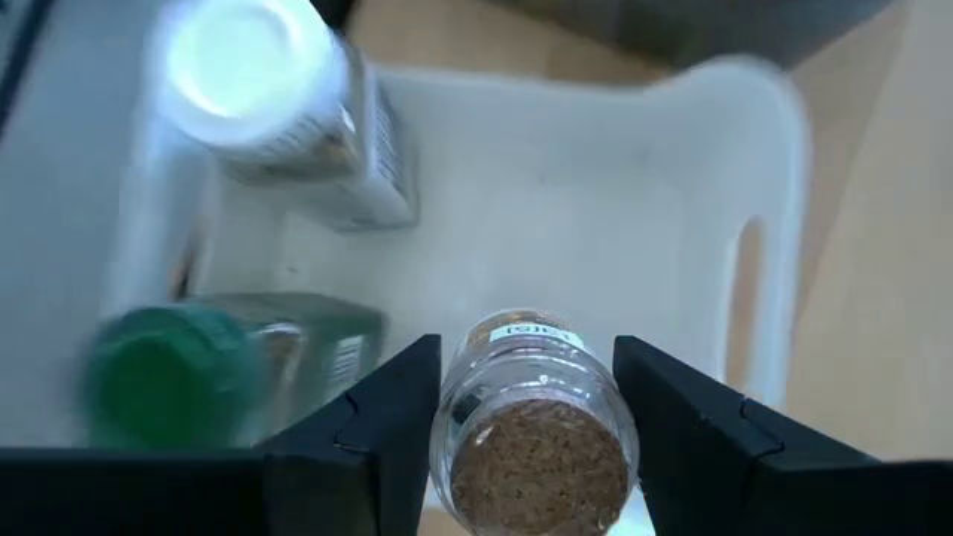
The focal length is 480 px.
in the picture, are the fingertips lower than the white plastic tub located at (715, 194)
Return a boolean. True.
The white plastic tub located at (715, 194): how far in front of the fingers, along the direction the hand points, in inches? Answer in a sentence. Projected onto the approach axis, the distance from the fingertips to the white plastic tub located at (715, 194) comes to 4.5 in.
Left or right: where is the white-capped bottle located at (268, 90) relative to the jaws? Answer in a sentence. Aligning the TCP with the white-capped bottle located at (268, 90) requires a shift to the left.
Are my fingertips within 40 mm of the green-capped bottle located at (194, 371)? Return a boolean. false
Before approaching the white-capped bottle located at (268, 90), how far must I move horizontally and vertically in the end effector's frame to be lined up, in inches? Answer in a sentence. In the gripper's own frame, pointing the fingers straight at the white-capped bottle located at (268, 90) calls for a shift of 2.4 in to the left and 2.3 in up.
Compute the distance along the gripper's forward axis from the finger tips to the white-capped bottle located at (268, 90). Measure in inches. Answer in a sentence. Counting only the direction the gripper points, the white-capped bottle located at (268, 90) is ahead of the jaw tips by 0.9 in.
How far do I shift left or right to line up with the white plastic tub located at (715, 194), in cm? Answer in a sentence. In the left-right direction, the white plastic tub located at (715, 194) is displaced from the claw by 9.3 cm to the right.
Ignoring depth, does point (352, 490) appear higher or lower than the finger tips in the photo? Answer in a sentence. Point (352, 490) is lower in the photo.
